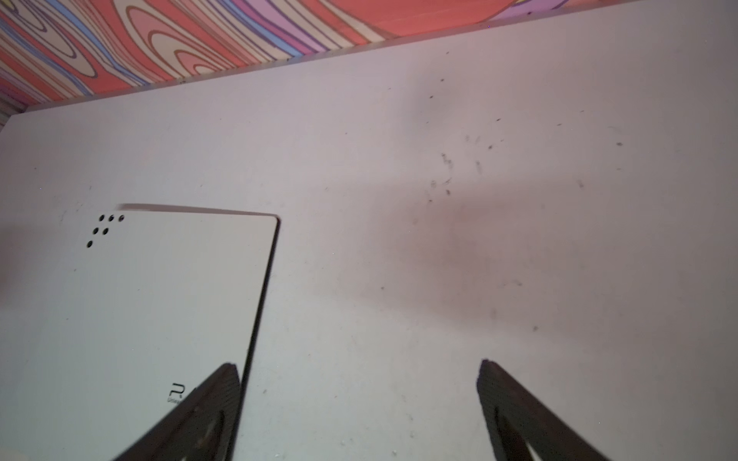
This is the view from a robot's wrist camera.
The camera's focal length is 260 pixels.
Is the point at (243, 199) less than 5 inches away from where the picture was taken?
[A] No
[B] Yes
A

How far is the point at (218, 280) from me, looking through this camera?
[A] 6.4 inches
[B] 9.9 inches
B

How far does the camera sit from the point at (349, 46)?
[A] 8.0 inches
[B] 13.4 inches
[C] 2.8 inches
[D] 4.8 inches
B

